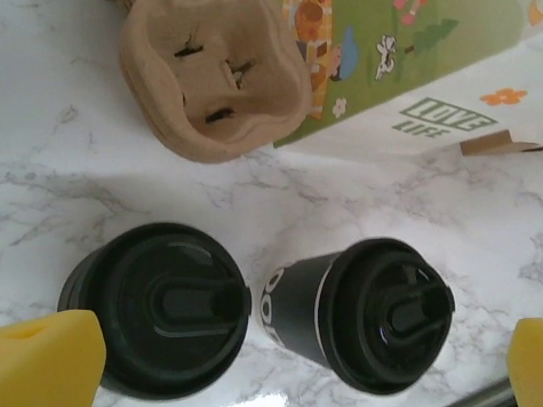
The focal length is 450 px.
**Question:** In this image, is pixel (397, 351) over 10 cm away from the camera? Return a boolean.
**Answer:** true

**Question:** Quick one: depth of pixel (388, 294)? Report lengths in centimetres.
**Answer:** roughly 24 cm

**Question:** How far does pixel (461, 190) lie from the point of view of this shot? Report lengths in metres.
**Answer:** roughly 0.47 m

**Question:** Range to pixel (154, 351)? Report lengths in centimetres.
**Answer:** roughly 21 cm

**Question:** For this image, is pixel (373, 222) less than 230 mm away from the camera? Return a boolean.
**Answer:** false

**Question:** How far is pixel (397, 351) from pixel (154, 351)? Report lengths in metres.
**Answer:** roughly 0.13 m

